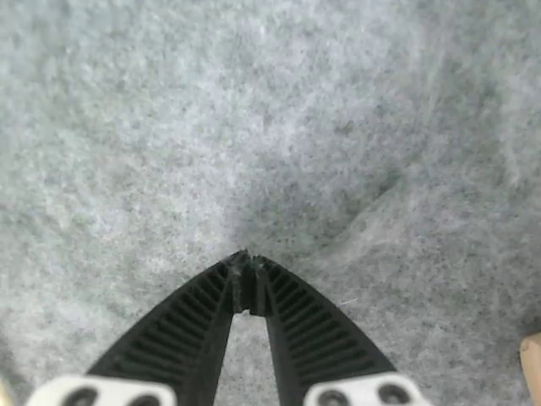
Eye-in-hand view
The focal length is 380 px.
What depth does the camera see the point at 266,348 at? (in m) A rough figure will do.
~0.13 meters
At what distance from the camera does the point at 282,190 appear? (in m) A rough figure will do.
~0.12 meters
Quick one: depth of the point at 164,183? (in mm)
~114 millimeters
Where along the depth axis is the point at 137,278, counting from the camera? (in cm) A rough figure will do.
~12 centimeters
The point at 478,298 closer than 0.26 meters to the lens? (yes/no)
Yes
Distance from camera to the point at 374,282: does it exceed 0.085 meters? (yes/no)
Yes
